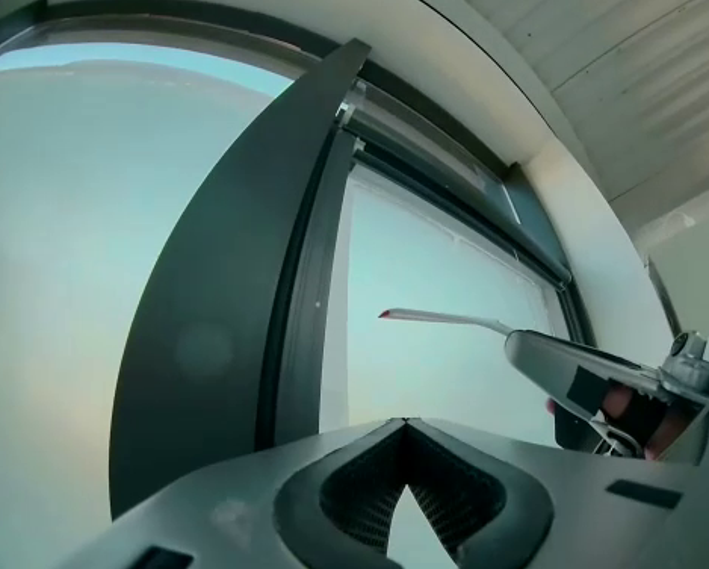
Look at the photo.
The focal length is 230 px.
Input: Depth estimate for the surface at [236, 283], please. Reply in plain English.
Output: 13.7cm, roughly.
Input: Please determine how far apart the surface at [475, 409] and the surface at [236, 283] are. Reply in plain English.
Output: Approximately 37.7cm.
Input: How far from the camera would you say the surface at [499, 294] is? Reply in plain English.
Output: Approximately 49.1cm.
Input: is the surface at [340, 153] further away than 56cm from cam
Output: No.
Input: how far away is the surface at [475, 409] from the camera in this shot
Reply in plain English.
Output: 30.7cm or so.
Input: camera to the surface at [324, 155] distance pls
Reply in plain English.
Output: Roughly 26.8cm from the viewpoint.
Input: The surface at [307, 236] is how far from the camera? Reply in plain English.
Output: Looks like 20.9cm.
